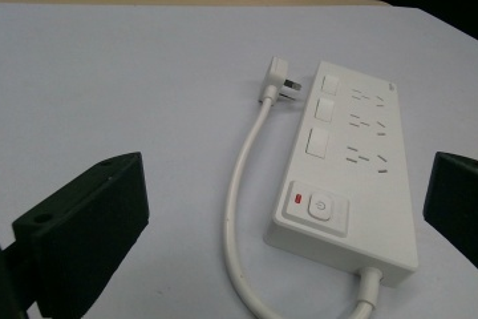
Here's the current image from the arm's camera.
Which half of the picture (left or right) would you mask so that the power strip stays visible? left
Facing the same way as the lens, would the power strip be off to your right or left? right
